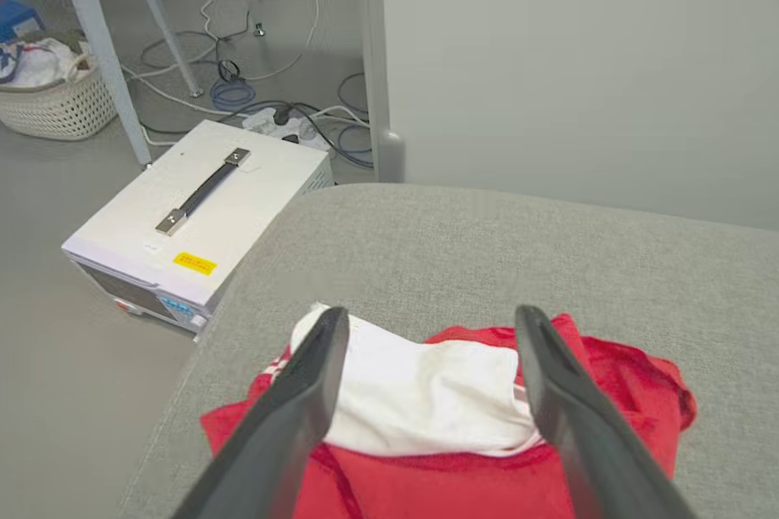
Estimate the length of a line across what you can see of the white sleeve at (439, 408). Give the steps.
Actual span ~ 5.4 cm
Edges: (430, 454), (453, 340)
Span in pixels = sqrt((453 - 430)**2 + (454 - 340)**2) = 116 px
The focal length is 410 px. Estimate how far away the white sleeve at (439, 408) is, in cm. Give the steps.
Depth = focal length * actual span / span in pixels = 410 * 5.4 / 116 = 19.1 cm
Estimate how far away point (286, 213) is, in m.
0.387
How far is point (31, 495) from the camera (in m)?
0.564
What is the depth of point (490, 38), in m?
0.468
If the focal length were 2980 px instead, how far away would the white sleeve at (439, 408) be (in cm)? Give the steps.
Depth = focal length * actual span / span in pixels = 2980 * 5.4 / 116 = 138.7 cm
